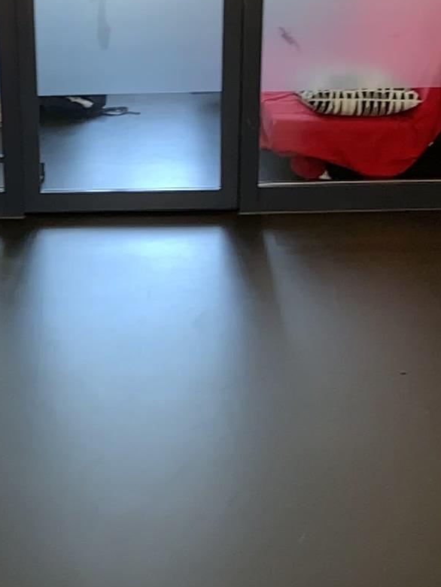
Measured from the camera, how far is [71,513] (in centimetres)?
286

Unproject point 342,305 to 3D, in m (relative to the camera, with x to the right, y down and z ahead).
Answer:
(0.40, 0.04, 4.09)

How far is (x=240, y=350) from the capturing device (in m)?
3.73

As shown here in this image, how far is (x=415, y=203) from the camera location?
4946 millimetres

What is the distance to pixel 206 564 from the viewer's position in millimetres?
2699

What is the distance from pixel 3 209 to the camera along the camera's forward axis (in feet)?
15.6

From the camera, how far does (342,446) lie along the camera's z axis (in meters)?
3.20

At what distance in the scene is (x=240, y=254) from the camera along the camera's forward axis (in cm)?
451

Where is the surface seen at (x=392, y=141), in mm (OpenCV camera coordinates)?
(691, -614, 4905)

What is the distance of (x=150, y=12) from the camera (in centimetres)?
472

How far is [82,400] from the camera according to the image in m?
3.40
